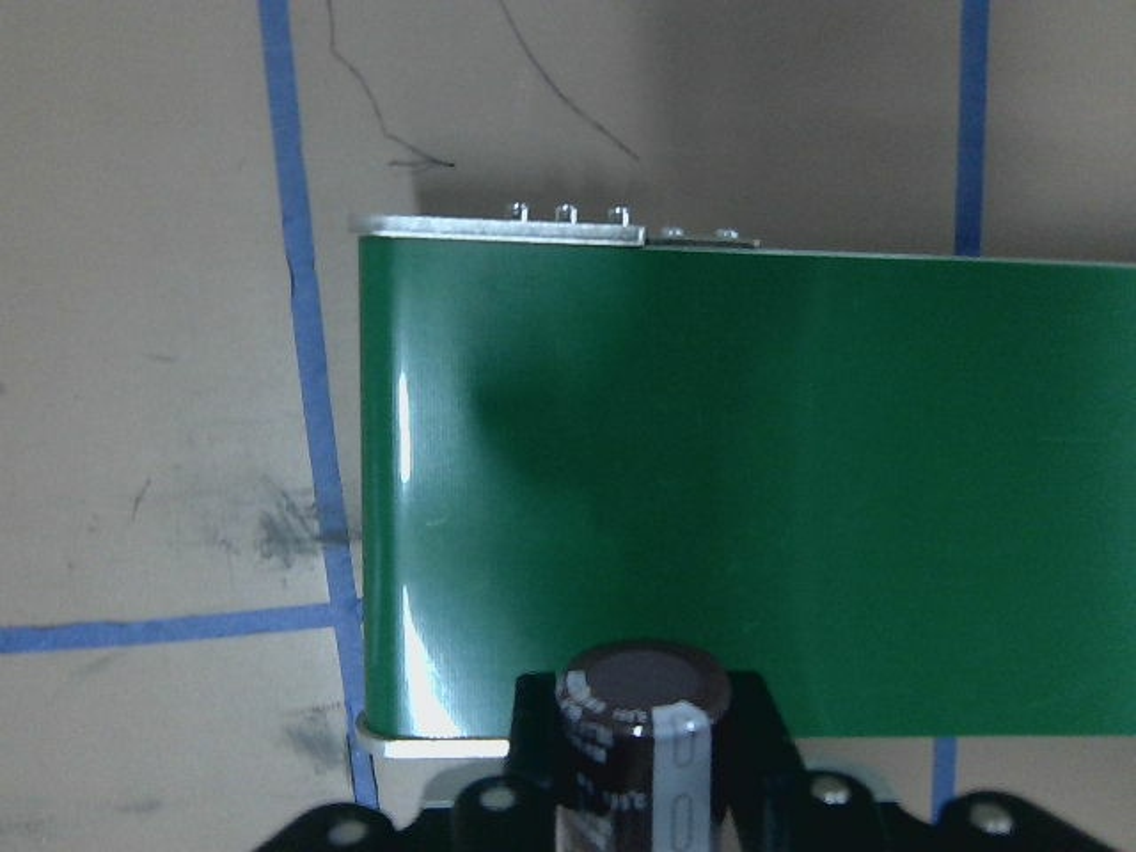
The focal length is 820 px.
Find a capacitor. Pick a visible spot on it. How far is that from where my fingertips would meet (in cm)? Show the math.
Where the fingertips would meet: at (636, 723), depth ≈ 16.0 cm
Capacitor: at (645, 705), depth ≈ 13.0 cm
Ahead = object depth - fingertip depth = 13.0 - 16.0 = -3.0 cm
Right of the fingertips ≈ -0.1 cm
Down from the fingertips ≈ -1.4 cm
Distance = √(ahead² + right² + down²) = √((-3.0)² + (-0.1)² + (-1.4)²) = 3.3 cm
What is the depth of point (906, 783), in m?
0.349
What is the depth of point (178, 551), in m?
0.311
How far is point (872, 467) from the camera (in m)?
0.246
